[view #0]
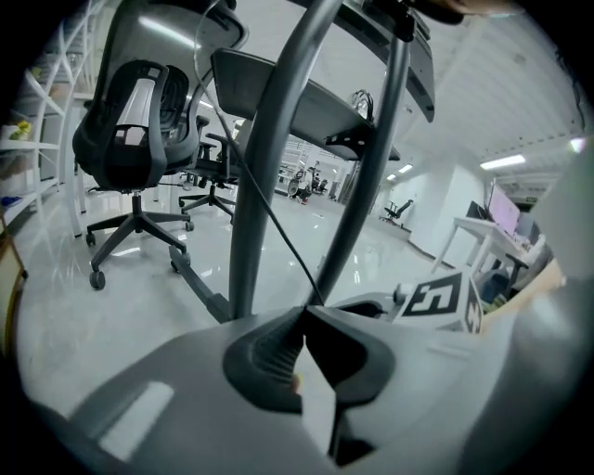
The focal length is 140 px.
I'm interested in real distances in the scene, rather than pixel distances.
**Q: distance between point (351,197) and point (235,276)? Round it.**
roughly 25 cm

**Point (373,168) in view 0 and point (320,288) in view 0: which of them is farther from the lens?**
point (320,288) in view 0

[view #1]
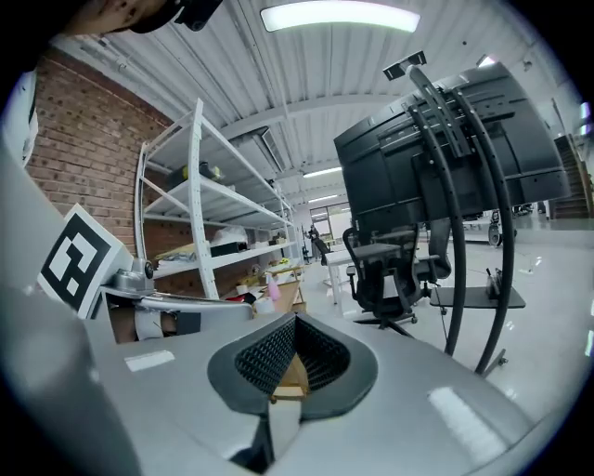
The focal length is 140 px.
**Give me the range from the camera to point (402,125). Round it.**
roughly 44 cm

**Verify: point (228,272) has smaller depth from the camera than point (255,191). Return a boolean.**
true

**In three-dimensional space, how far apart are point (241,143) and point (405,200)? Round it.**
roughly 213 cm

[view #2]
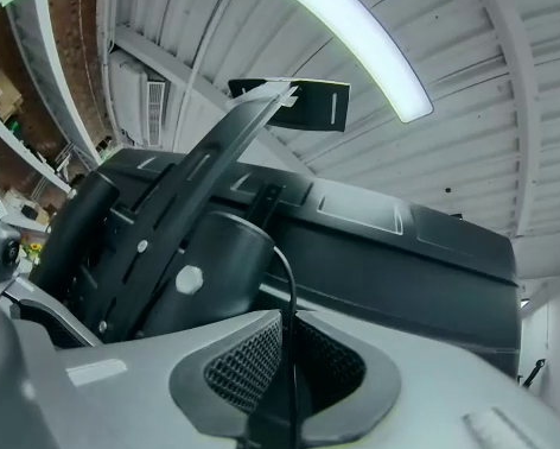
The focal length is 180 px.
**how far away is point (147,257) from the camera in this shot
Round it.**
roughly 15 cm

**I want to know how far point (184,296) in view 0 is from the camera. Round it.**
roughly 39 cm

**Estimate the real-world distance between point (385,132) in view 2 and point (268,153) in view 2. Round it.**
roughly 108 cm

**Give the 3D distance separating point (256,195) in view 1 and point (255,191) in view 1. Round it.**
roughly 16 cm

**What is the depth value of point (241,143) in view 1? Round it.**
roughly 173 cm

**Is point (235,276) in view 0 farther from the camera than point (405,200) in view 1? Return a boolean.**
false

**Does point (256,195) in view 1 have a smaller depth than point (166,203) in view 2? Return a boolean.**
false

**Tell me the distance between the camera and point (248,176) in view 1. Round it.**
roughly 142 cm

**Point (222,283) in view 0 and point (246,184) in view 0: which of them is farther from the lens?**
point (222,283) in view 0

